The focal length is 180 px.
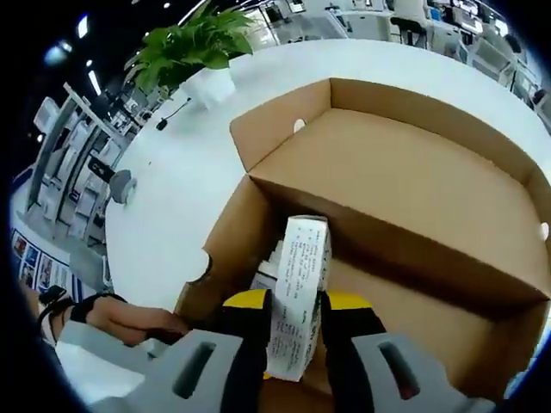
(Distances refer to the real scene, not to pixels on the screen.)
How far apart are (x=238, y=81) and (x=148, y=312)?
0.67 metres

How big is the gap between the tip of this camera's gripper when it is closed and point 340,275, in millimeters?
50

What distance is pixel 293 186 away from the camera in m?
0.11

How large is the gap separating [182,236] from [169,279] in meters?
0.08

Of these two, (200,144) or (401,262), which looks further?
(200,144)

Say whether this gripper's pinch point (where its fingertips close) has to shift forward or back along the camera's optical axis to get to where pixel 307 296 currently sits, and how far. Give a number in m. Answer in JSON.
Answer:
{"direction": "back", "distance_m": 0.030}

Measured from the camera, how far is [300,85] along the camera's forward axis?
0.34 m

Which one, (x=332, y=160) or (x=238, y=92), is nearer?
(x=332, y=160)

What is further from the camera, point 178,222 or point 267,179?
point 178,222

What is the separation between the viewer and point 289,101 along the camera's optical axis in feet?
0.45

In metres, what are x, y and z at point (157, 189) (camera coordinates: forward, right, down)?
(0.361, -0.319, -0.051)

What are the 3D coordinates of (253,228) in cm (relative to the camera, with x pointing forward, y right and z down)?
(14.3, -2.8, 1.4)

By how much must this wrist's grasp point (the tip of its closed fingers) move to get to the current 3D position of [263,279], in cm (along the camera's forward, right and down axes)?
(2.5, -3.3, 0.6)

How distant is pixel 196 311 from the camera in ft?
0.37

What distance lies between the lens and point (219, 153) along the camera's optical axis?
314 millimetres

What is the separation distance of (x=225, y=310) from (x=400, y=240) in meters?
0.10

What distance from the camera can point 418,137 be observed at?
0.13 meters

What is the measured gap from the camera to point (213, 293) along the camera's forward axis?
126 millimetres

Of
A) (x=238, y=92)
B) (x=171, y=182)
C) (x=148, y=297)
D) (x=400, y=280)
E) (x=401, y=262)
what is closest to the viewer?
(x=401, y=262)

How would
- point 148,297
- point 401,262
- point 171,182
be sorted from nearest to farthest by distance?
point 401,262
point 148,297
point 171,182

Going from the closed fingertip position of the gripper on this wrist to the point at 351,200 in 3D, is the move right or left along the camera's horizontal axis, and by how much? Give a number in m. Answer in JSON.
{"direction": "right", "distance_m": 0.023}

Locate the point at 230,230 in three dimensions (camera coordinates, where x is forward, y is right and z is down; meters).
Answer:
(0.126, -0.042, 0.014)

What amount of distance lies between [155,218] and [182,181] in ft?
0.34

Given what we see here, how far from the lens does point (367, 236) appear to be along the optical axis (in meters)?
0.11

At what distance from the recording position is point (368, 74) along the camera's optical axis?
0.29 meters

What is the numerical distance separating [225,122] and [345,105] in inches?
11.41

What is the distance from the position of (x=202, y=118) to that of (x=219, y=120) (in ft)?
0.36
